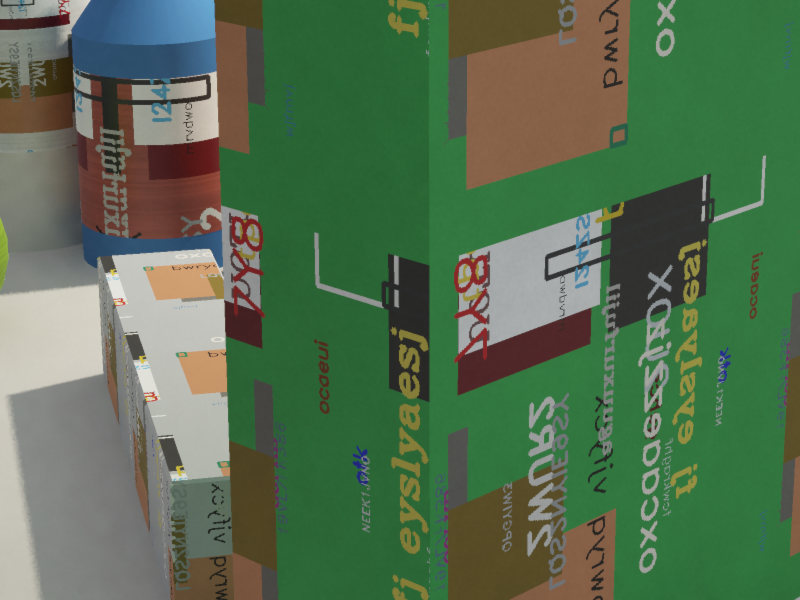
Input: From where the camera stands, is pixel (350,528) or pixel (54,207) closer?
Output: Pixel (350,528).
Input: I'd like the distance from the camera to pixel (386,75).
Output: 15.0 inches.
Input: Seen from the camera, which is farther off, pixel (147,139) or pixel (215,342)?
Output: Pixel (147,139).
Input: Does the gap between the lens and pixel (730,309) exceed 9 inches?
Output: Yes.
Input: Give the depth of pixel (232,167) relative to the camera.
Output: 16.3 inches.
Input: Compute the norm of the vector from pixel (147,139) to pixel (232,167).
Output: 15.8 inches.
